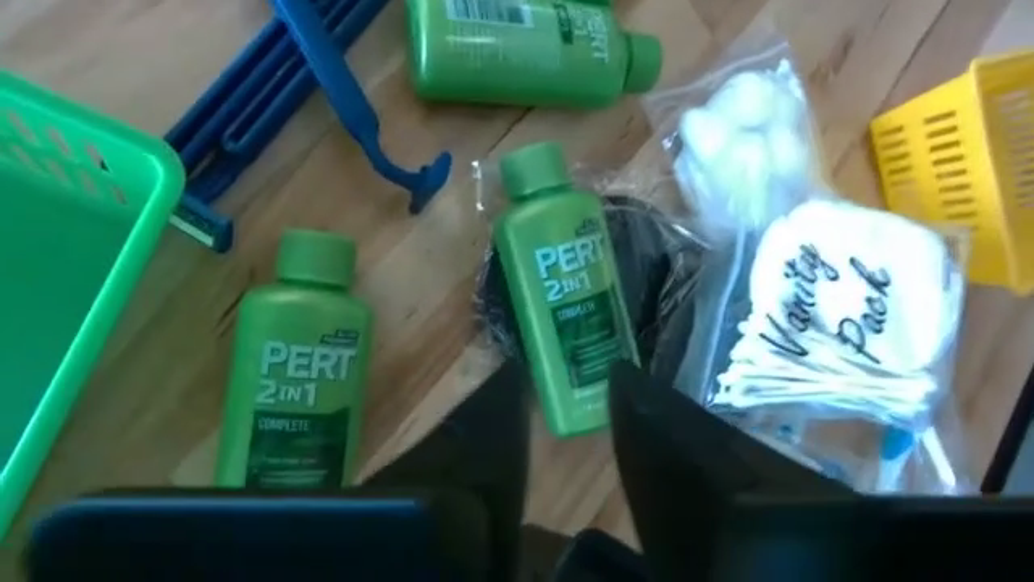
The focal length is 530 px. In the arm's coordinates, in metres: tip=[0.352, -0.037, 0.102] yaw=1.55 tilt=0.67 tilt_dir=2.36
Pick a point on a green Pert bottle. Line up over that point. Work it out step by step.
Green Pert bottle: pixel (551, 235)
Spot straight below the gripper: (428, 375)
Offset right in the image ≈ 0.028 m
Offset up in the image ≈ 0.047 m
Image right, in the arm's axes = (cos(yaw), sin(yaw)) = (cos(1.55), sin(1.55)) = (0.021, 1.000)
Image up, in the arm's axes = (-sin(yaw), cos(yaw)) = (-1.000, 0.021)
Move = offset right × image right + offset up × image up = 0.028 × (0.021, 1.000) + 0.047 × (-1.000, 0.021) = (-0.046, 0.029) m
New position = tip + move = (0.352, -0.037) + (-0.046, 0.029) = (0.306, -0.008) m
Length of the move = √((-0.046)² + 0.029²) = 0.054 m
Lined up before moving (within 0.02 m)? 0.054 ≥ 0.02, so no
